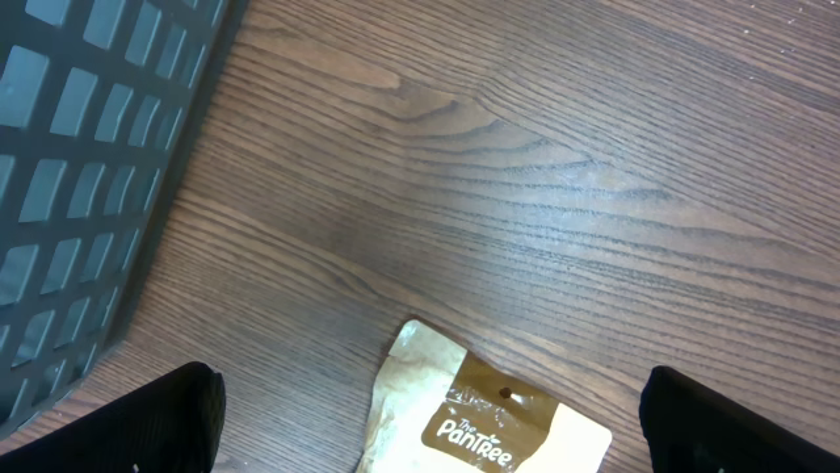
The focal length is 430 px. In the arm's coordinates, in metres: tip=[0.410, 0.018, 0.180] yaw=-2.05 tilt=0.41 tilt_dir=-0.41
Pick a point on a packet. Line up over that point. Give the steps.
Packet: pixel (462, 419)
Where the gripper would land: (429, 276)
Offset right in the picture ≈ 0.021 m
Offset up in the picture ≈ -0.086 m
Picture right, in the arm's axes = (cos(yaw), sin(yaw)) = (cos(-2.05), sin(-2.05)) = (-0.461, -0.887)
Picture up, in the arm's axes = (-sin(yaw), cos(yaw)) = (0.887, -0.461)
Move = offset right × picture right + offset up × picture up = 0.021 × (-0.461, -0.887) + (-0.086) × (0.887, -0.461) = (-0.086, 0.021) m
Goal = tip + move = (0.410, 0.018) + (-0.086, 0.021) = (0.324, 0.039) m
Distance to move = √((-0.086)² + 0.021²) = 0.089 m
Lined up before moving (within 0.02 m)? 0.089 ≥ 0.02, so no
